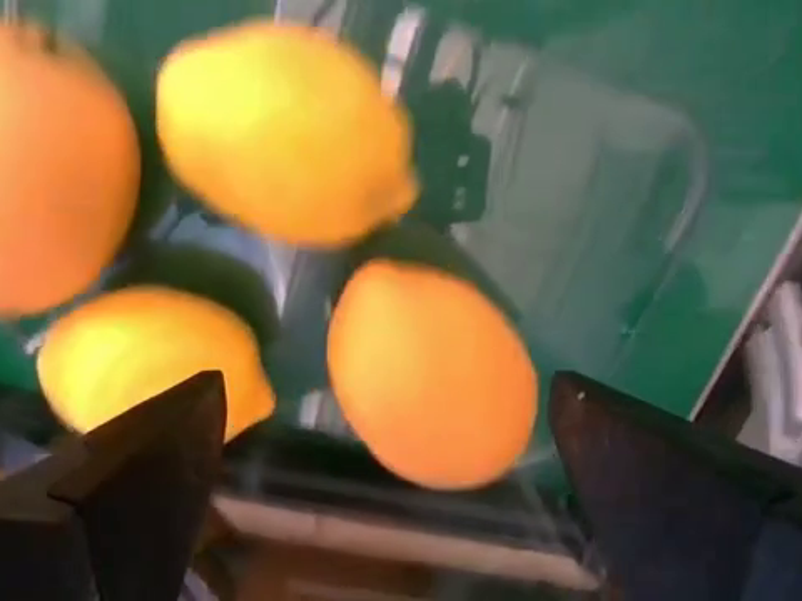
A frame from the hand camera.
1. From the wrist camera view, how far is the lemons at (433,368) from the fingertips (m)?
Close to 0.039 m.
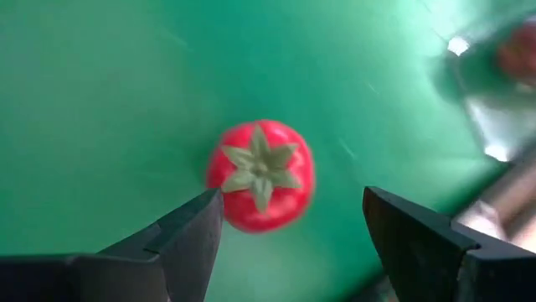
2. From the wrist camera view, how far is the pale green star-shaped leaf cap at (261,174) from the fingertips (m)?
Close to 0.034 m.
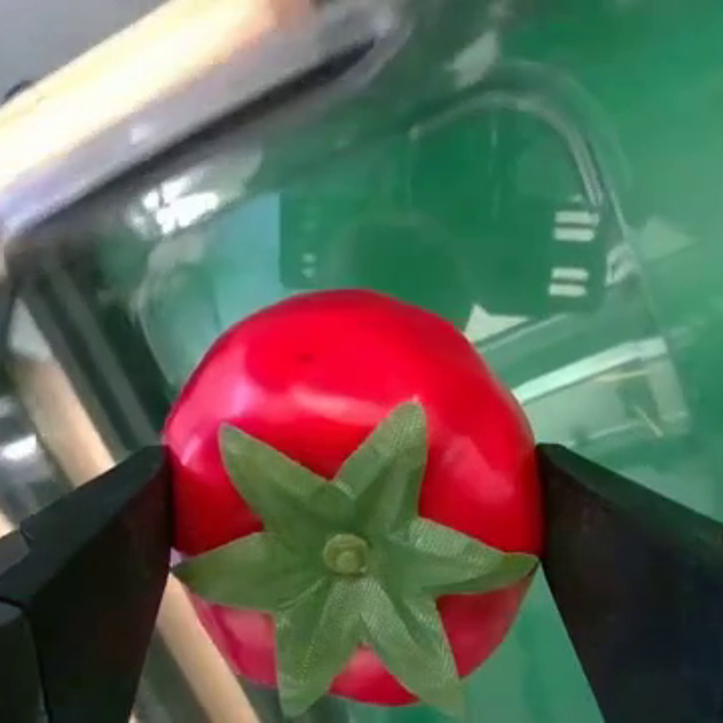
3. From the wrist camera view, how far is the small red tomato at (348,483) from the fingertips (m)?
Close to 0.028 m.
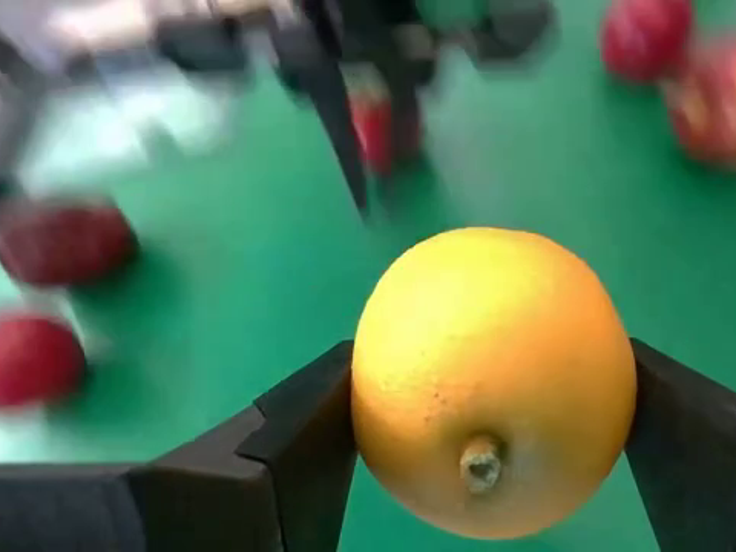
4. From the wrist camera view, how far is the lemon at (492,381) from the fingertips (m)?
Close to 0.034 m.
